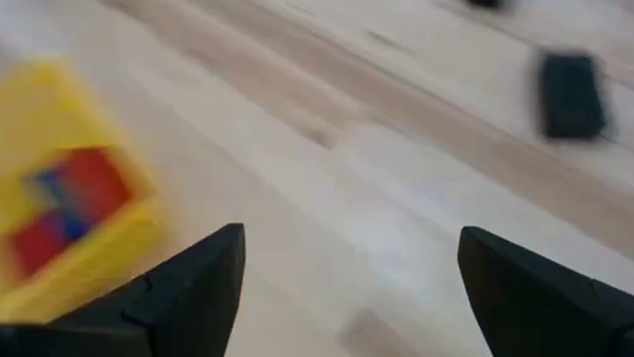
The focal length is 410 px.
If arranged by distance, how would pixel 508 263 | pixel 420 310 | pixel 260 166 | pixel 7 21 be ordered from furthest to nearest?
pixel 7 21 > pixel 260 166 > pixel 420 310 > pixel 508 263

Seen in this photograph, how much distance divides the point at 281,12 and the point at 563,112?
0.761 ft

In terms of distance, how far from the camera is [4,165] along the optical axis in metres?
0.293

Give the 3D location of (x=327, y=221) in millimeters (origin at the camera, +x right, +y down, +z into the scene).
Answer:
(7, 27, 260)

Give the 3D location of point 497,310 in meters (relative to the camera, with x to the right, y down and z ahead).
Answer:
(0.038, 0.028, 0.088)

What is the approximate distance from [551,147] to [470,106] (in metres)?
0.057

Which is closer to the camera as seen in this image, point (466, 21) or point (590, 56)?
point (590, 56)

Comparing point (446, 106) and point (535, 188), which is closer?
point (535, 188)

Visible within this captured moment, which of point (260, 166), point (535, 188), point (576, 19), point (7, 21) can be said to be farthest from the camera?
point (7, 21)

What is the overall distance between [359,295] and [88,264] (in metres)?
0.147

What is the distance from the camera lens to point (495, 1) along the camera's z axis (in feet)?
1.027

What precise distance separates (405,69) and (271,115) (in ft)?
0.344

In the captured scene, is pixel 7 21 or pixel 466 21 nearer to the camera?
pixel 466 21

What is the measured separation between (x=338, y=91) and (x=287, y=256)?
12.9cm

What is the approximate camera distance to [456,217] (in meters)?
0.250

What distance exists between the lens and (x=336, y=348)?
22.5 centimetres

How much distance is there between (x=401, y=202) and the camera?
10.19 inches

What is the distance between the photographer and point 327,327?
0.231m

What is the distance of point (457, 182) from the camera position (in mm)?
260

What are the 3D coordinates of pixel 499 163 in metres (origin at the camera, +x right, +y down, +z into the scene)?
(0.116, -0.009, 0.262)

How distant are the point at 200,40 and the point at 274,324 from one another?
24.5 centimetres

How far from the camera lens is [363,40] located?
0.326 metres

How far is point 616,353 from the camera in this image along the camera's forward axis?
0.191 feet
